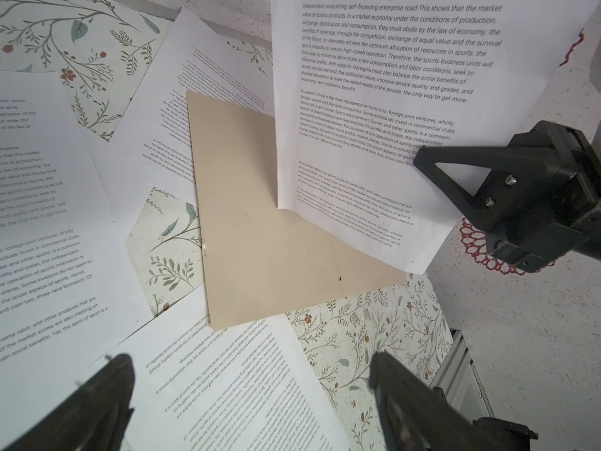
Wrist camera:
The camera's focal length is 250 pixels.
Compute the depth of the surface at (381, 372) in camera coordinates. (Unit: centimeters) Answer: about 9.6 centimeters
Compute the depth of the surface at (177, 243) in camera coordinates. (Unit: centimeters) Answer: about 27.2 centimeters
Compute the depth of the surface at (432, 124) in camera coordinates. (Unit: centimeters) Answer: about 22.5 centimeters
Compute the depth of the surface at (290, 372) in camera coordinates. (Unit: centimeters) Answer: about 33.8 centimeters
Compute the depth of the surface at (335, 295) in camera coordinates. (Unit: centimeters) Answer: about 43.9 centimeters
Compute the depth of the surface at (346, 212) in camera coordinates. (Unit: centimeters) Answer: about 32.0 centimeters
